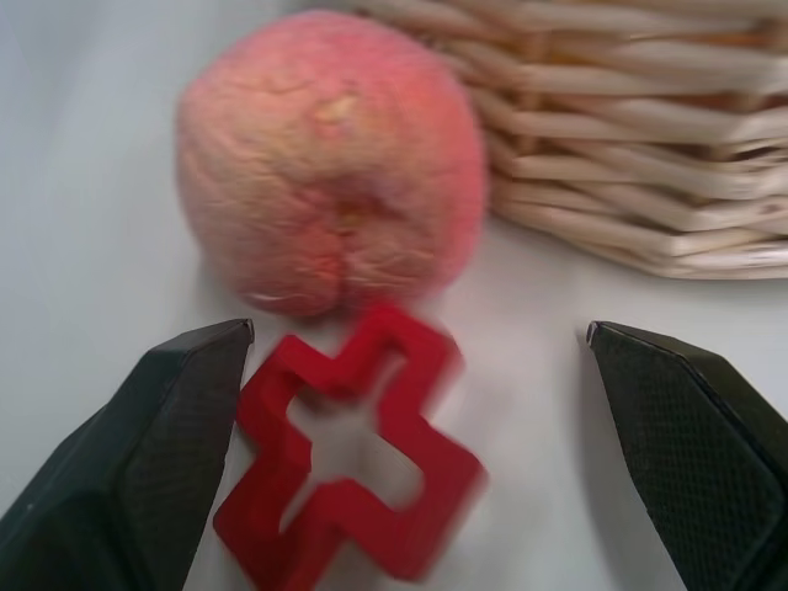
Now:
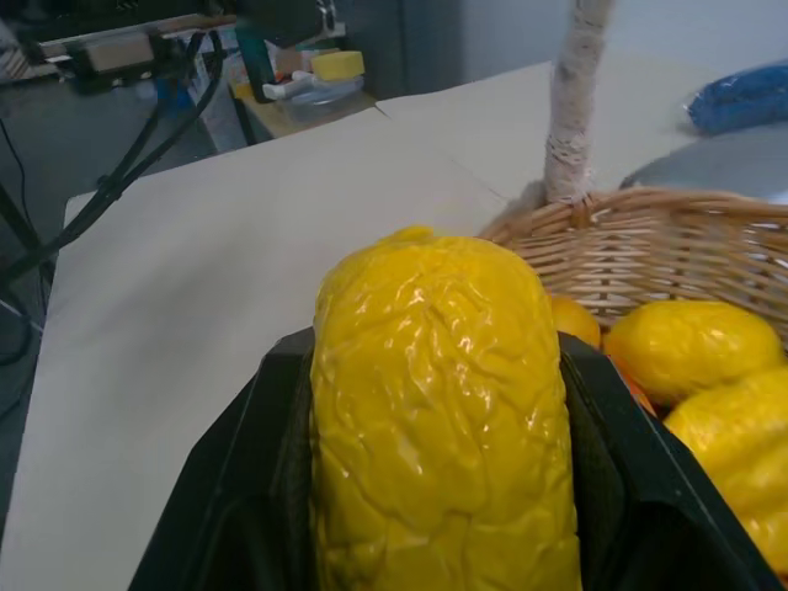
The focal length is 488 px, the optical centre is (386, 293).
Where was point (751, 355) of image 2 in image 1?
out of view
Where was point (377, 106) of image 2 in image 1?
out of view
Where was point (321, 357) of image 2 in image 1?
moved
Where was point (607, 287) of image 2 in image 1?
out of view
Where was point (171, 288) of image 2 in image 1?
out of view
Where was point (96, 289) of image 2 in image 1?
out of view
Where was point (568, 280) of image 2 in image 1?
out of view
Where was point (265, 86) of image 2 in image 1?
out of view
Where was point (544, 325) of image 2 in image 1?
moved
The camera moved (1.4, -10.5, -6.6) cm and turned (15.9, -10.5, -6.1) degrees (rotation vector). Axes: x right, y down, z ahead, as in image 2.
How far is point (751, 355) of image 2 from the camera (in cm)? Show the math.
In image 1: out of view, so can't triangulate
Depth ≈ 22.1 cm
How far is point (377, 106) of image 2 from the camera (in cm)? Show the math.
In image 1: out of view, so can't triangulate
Depth ≈ 68.8 cm
